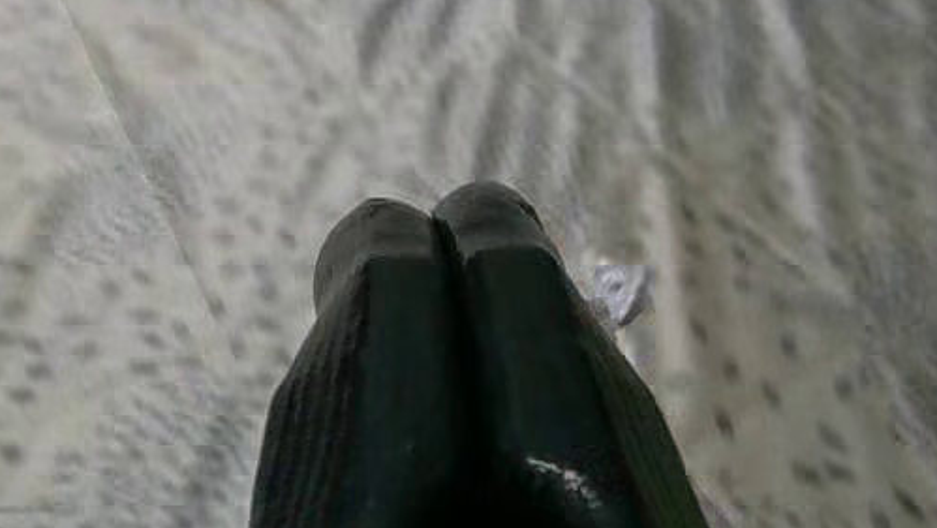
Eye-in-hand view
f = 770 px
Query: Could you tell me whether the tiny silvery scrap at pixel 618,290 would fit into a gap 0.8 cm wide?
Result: No.
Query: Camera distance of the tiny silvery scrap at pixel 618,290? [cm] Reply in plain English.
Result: It's roughly 26.6 cm from the lens.
